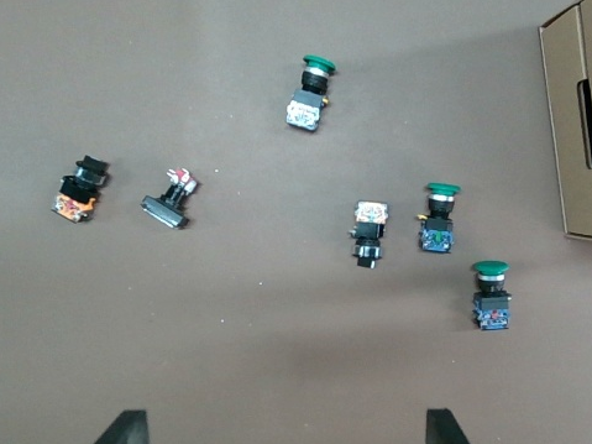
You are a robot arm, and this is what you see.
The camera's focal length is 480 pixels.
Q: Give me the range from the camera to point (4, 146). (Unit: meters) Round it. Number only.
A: 0.59
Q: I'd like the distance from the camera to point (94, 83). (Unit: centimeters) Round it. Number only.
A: 58
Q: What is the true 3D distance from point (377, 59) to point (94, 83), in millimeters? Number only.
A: 332
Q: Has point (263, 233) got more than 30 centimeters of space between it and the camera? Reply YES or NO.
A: YES
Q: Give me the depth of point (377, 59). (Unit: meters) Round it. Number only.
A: 0.56
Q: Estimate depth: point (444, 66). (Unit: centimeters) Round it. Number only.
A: 55
